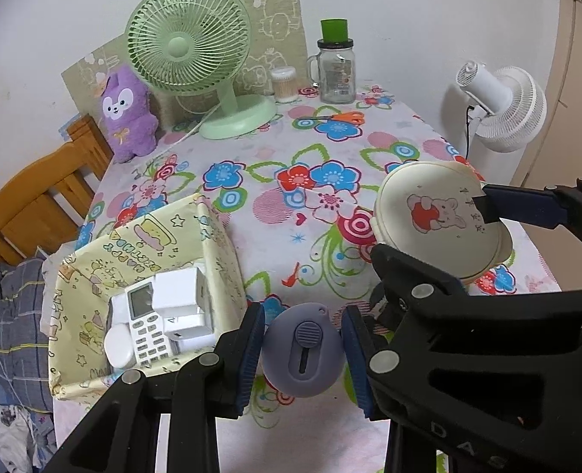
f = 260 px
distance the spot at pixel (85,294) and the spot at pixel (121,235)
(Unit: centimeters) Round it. About 10 centimeters.
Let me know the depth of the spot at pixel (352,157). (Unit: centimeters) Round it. I'd say 38 centimeters.
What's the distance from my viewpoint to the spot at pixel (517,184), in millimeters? It's about 956 millimeters away.
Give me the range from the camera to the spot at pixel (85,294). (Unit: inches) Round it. It's about 9 inches away.
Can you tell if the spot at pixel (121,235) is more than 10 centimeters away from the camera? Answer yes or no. Yes.
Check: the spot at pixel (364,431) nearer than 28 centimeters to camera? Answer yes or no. Yes.
